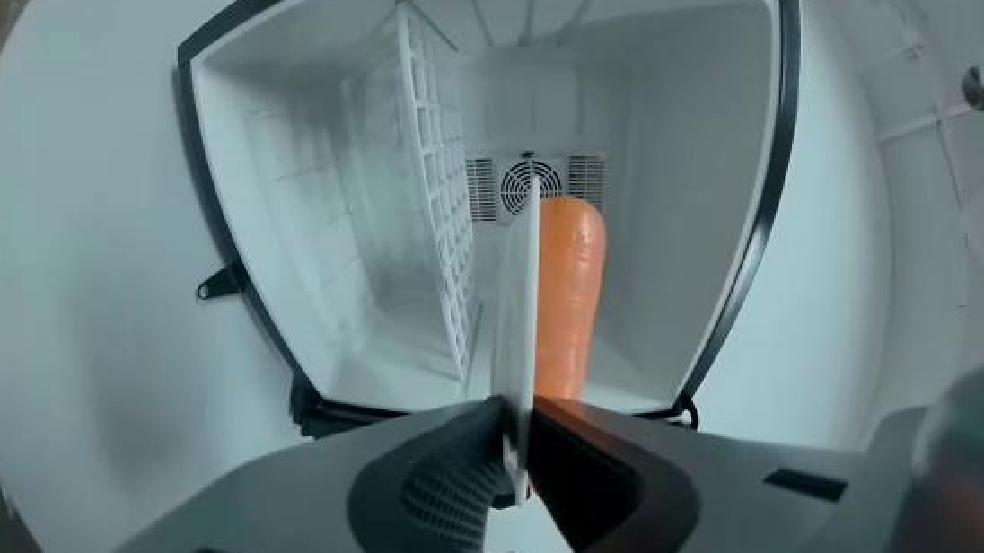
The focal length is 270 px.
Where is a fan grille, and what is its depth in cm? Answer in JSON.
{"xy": [516, 184], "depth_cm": 35.4}
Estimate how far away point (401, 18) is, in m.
0.144
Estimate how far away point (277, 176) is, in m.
0.219
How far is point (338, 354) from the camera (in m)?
0.302
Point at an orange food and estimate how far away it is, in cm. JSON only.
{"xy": [571, 254], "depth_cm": 12.7}
